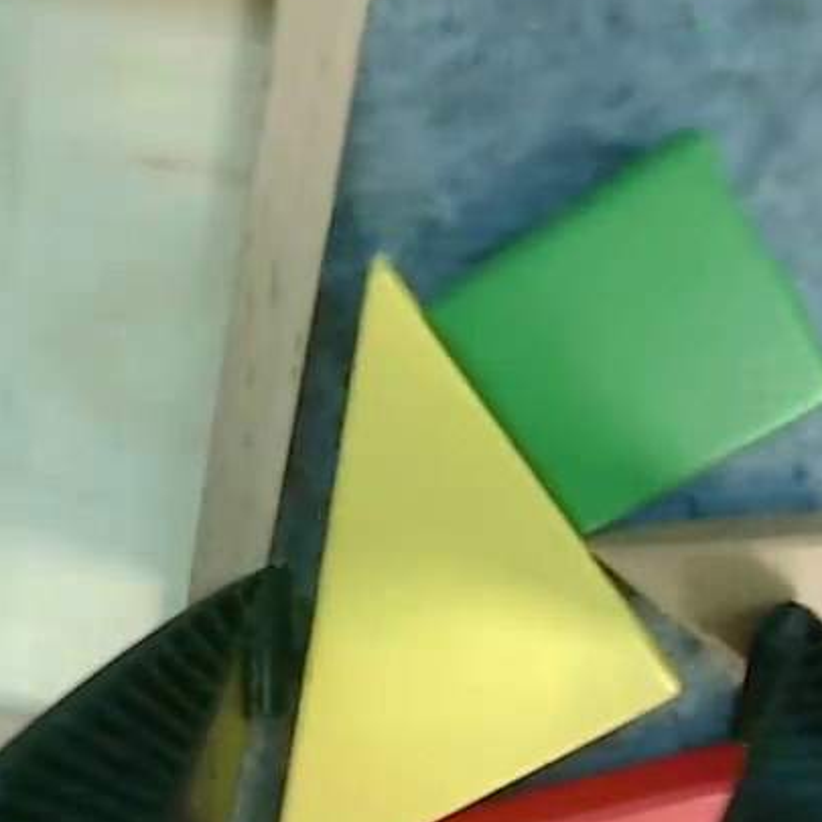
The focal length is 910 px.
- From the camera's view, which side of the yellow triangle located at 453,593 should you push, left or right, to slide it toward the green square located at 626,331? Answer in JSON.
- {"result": "left"}
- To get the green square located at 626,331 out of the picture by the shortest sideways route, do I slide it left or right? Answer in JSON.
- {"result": "right"}
